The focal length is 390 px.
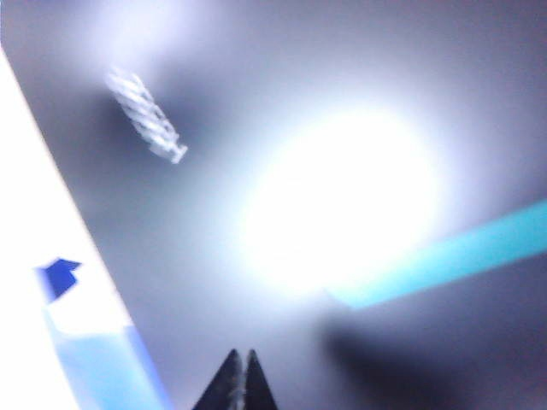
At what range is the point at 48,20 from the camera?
22.4 centimetres

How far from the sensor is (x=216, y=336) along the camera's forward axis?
0.493 ft

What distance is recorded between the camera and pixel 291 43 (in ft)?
0.441

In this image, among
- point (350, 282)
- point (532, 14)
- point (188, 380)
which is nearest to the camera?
point (532, 14)

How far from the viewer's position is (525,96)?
0.097m

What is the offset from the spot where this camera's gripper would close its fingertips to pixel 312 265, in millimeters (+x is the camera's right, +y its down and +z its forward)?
(20, -17, 34)

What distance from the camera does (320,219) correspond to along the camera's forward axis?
0.422ft

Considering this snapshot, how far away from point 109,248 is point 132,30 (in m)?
0.102

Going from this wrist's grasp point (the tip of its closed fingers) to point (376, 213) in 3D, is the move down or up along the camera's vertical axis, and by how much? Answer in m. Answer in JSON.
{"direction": "up", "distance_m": 0.034}

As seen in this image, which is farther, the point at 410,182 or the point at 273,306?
the point at 273,306

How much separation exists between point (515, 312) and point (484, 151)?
0.041m

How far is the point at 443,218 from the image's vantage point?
0.110 m

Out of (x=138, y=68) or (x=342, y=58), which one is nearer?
(x=342, y=58)

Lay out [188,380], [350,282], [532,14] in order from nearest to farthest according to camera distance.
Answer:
[532,14]
[350,282]
[188,380]

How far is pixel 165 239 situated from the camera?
16.6cm

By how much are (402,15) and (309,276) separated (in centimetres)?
8.5

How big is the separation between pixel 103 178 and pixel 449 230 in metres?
0.156

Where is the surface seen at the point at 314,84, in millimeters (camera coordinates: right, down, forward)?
(12, -40, 130)

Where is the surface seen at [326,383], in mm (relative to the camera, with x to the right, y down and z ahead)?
(15, 58, 127)

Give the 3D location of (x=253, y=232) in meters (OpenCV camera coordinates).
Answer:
(-0.009, 0.011, 0.142)

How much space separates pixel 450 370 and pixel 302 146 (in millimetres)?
80

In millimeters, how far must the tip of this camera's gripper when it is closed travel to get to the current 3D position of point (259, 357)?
47

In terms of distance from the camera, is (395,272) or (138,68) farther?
(138,68)

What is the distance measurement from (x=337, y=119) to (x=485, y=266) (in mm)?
61

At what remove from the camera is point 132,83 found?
0.589 feet

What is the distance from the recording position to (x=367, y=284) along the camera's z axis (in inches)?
4.74

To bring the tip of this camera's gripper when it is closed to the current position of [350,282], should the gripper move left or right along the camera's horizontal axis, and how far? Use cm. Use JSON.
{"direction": "right", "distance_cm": 3.2}
